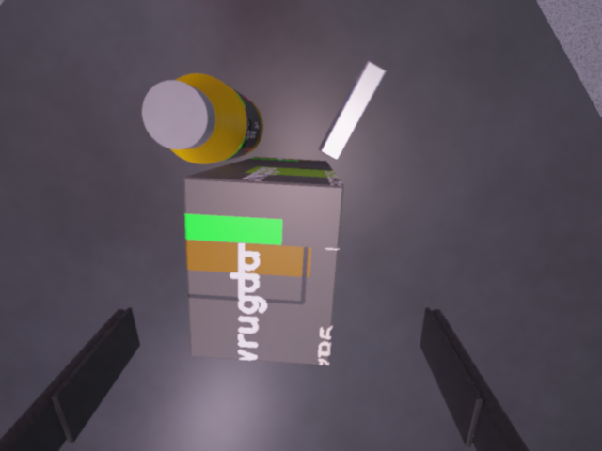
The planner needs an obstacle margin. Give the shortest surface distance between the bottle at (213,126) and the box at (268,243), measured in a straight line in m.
0.005
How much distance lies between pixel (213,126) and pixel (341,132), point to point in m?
0.073
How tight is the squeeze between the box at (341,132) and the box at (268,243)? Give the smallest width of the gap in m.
0.005
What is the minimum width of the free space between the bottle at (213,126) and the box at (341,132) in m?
0.046
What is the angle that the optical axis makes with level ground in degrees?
75
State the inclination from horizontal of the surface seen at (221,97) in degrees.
64
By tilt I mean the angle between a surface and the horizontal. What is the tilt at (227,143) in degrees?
64
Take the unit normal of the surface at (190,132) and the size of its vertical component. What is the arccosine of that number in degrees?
0
